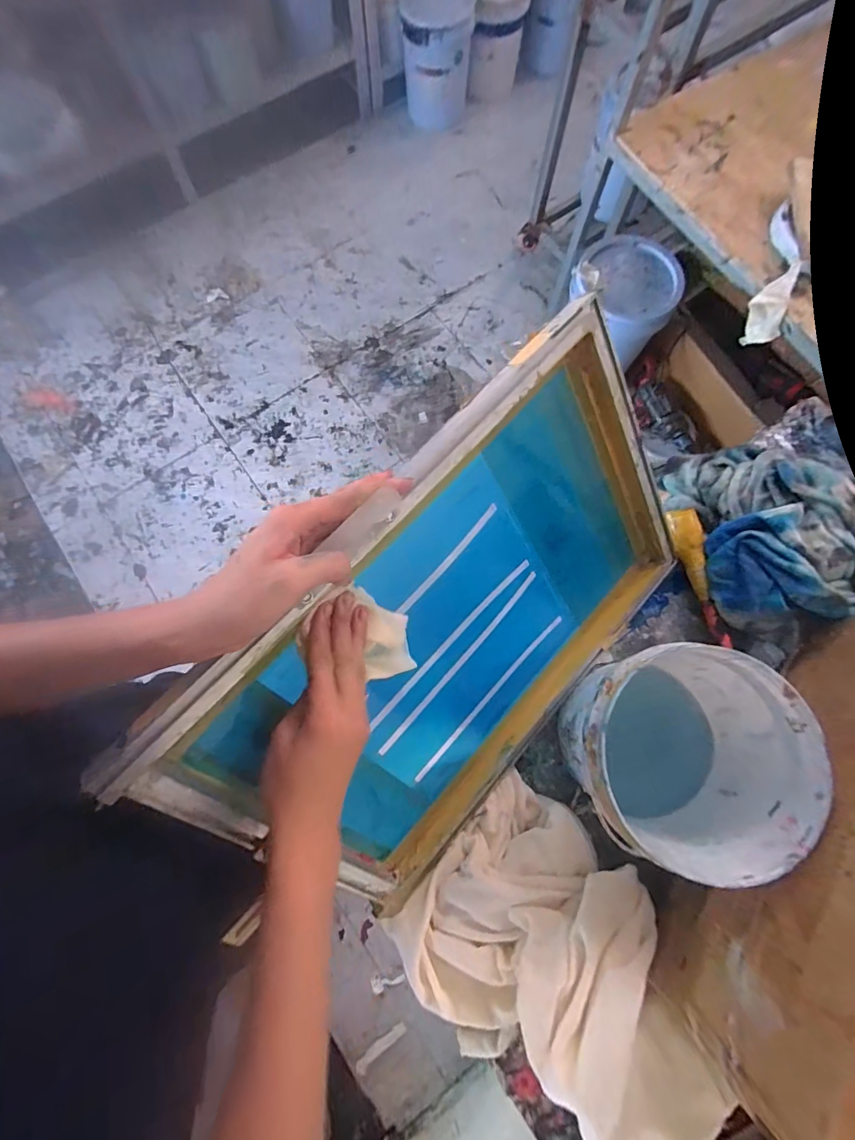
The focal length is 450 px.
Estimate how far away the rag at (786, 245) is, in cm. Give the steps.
Opposite edges: (787, 200), (747, 346)
Real span: about 32.7 cm
Span in the image = sqrt((787 - 747)^2 + (346 - 200)^2) = 151 px
Distance from the camera = focal length * real span / span in the image = 450 * 32.7 / 151 = 97.5 cm
